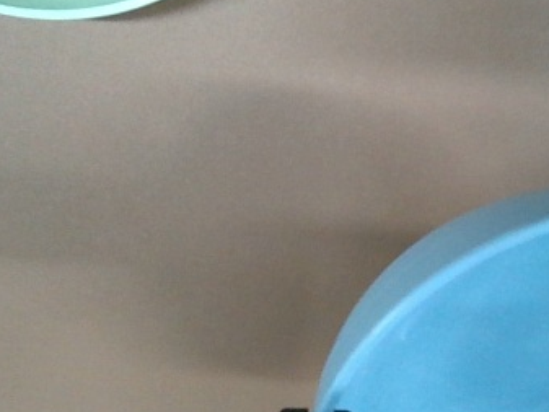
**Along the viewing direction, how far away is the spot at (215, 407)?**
Approximately 31.8 centimetres

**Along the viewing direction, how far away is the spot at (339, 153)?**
Approximately 26.1 centimetres

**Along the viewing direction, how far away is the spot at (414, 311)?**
Approximately 16.9 centimetres

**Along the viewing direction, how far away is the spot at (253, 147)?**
Approximately 26.5 centimetres

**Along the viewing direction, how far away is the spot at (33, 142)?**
Approximately 27.8 centimetres

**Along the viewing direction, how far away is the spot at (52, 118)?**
Approximately 27.3 centimetres

